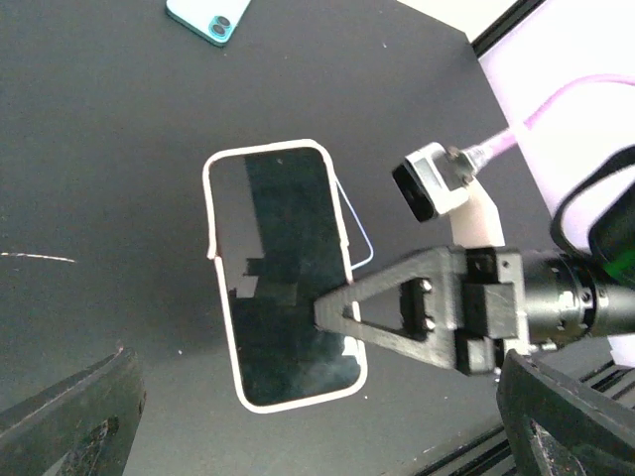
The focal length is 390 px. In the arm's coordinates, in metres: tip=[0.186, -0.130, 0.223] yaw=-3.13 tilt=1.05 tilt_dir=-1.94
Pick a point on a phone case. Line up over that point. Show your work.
Phone case: at (305, 143)
Going straight down, the gripper lands at: (145, 419)
Gap right in the image: about 0.032 m
Gap up in the image: about 0.144 m
Image right, in the arm's axes = (cos(yaw), sin(yaw)) = (cos(-3.13), sin(-3.13)) = (-1.000, -0.012)
Image up, in the arm's axes = (-sin(yaw), cos(yaw)) = (0.012, -1.000)
Move = gap right * image right + gap up * image up = 0.032 * (-1.000, -0.012) + 0.144 * (0.012, -1.000) = (-0.030, -0.144) m
New position = tip + move = (0.186, -0.130) + (-0.030, -0.144) = (0.156, -0.274) m
Length of the move = sqrt((-0.030)^2 + (-0.144)^2) = 0.147 m
Lined up before moving (within 0.02 m)? 0.147 >= 0.02, so no
